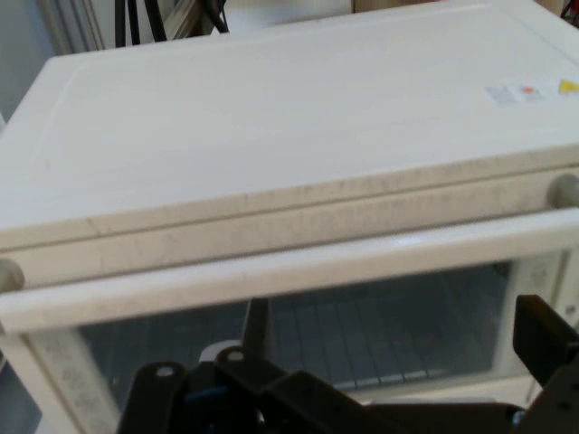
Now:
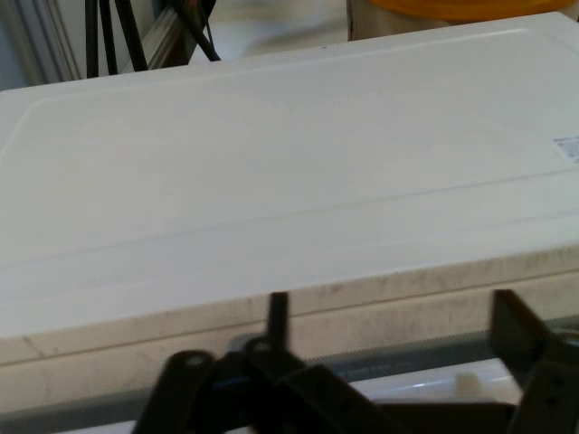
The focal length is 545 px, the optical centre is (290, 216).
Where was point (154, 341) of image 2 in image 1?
[178, 225]
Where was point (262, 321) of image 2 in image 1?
[255, 213]
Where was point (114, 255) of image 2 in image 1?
[148, 170]
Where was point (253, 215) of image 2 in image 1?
[251, 144]
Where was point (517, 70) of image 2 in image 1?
[472, 37]
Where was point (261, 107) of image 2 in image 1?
[262, 68]
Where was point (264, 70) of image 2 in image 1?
[267, 40]
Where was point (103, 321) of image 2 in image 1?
[142, 208]
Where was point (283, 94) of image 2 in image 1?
[281, 58]
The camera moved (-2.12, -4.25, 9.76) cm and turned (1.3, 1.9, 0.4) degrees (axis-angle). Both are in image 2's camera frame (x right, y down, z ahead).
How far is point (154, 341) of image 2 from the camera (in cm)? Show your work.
In image 1: (178, 225)
Lens distortion: small
Without the rotation = (178, 225) rotated by (-1.3, -1.9, -0.4) degrees = (159, 238)
Parallax in y = 238 - 341 = -103 px
Pixels from centre = 238 - 216 = 22 px
Depth = (focal length * move down - pixels from centre * move ahead) / parallax = (545 * (-4.25) - 22 * 9.76) / (-103) = (-2316.25 - 214.72) / (-103) = -2530.97 / (-103) = 24.6 cm
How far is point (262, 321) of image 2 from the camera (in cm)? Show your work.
In image 1: (255, 213)
Lens distortion: small
Without the rotation = (255, 213) rotated by (-1.3, -1.9, -0.4) degrees = (237, 226)
Parallax in y = 226 - 321 = -95 px
Pixels from centre = 226 - 216 = 10 px
Depth = (focal length * move down - pixels from centre * move ahead) / parallax = (545 * (-4.25) - 10 * 9.76) / (-95) = (-2316.25 - 97.6) / (-95) = -2413.85 / (-95) = 25.4 cm
